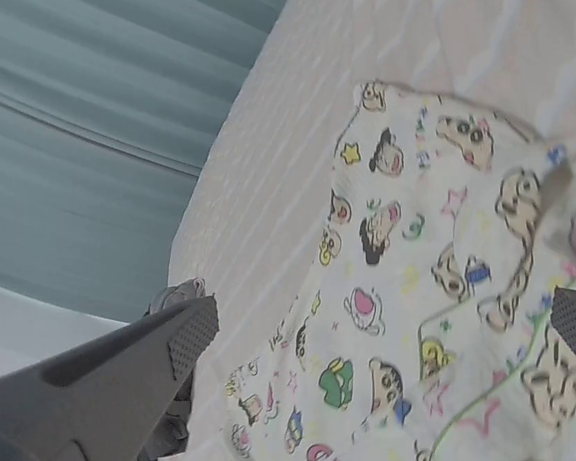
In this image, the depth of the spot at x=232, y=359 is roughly 64.7 centimeters.
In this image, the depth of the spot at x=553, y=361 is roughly 15.2 centimeters.
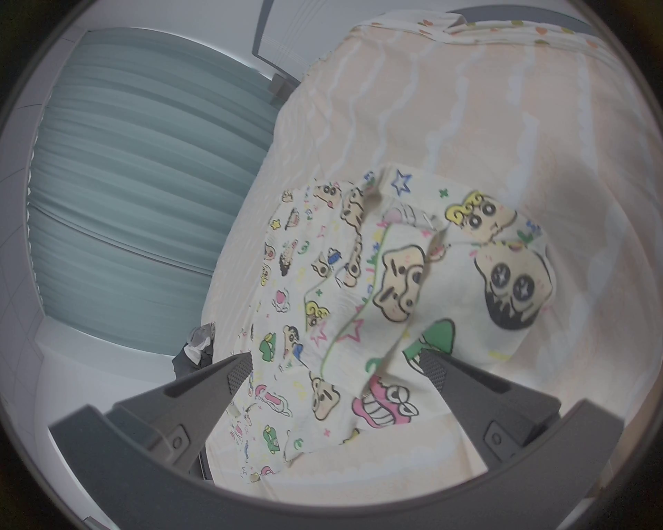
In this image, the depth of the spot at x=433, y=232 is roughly 10.9 centimeters.
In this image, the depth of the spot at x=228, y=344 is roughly 48.3 centimeters.
